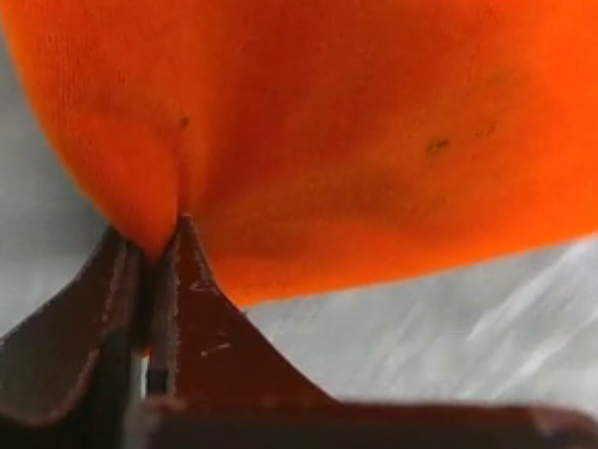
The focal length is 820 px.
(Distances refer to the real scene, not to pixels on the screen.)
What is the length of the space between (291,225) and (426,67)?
39 mm

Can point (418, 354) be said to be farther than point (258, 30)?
Yes

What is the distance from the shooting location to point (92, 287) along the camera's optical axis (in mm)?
105

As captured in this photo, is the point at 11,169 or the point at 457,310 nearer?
the point at 11,169

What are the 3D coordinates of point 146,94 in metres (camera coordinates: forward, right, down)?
(0.126, -0.024, -0.021)

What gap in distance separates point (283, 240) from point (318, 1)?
0.164ft

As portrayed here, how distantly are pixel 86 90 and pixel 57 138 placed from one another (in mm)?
11

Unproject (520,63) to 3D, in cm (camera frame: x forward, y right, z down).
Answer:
(14.6, 3.8, -2.8)

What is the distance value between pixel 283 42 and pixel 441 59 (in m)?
0.029

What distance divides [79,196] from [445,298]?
0.093m

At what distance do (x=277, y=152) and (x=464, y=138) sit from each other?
0.036m

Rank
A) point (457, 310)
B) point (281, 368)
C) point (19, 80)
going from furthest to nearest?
1. point (457, 310)
2. point (19, 80)
3. point (281, 368)

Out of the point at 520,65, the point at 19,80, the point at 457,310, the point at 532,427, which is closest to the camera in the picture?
the point at 532,427

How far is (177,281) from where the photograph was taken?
4.28 inches

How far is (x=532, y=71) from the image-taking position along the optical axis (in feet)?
0.488

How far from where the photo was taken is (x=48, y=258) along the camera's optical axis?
14.8 centimetres

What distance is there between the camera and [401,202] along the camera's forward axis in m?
0.161

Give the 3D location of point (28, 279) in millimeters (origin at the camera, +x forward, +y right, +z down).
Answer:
(150, -51, 10)

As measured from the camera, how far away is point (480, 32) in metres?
0.138

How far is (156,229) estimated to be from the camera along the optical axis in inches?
5.31

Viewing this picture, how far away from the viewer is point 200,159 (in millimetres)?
139

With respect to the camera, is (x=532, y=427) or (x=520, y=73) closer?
(x=532, y=427)

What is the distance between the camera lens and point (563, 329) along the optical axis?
22.2cm
